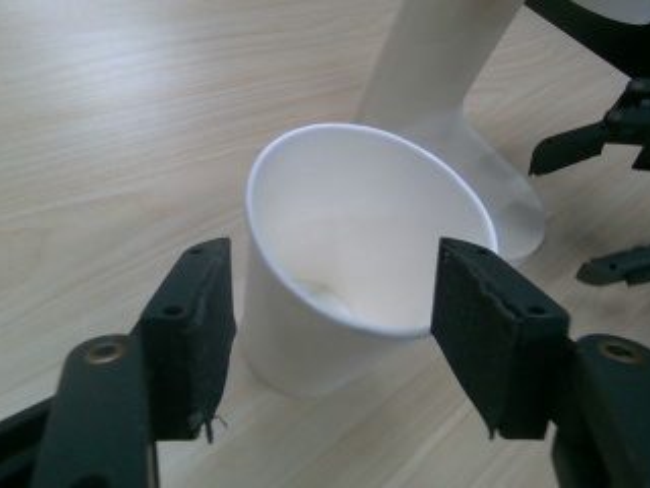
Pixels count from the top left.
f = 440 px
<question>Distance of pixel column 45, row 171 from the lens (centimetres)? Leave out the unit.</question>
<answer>21.0</answer>
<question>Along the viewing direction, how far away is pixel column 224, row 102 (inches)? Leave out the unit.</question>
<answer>10.9</answer>
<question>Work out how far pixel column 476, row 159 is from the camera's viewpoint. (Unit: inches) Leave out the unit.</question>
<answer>11.8</answer>
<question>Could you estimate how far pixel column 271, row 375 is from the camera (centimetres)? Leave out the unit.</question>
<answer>17.2</answer>
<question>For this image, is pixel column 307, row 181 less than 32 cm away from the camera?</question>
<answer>Yep</answer>
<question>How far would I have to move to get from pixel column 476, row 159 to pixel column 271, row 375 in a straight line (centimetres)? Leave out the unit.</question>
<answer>20.6</answer>
